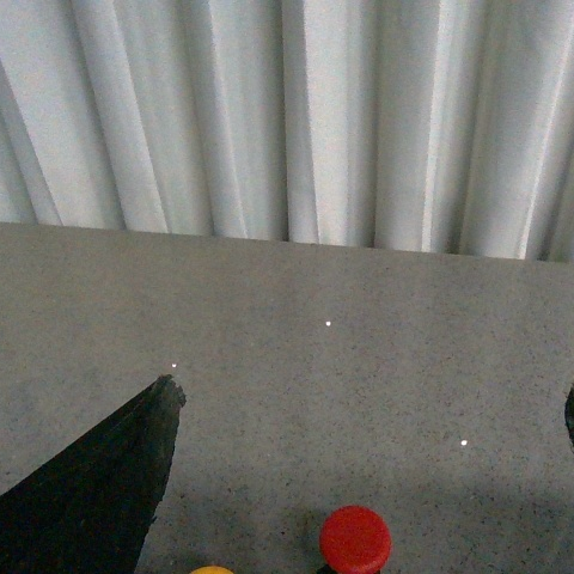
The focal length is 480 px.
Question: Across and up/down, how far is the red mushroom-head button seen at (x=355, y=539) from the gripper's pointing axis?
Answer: The gripper should go 7 millimetres to the right and 162 millimetres down.

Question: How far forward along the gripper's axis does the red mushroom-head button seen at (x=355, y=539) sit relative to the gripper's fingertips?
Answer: 71 millimetres from the fingertips.

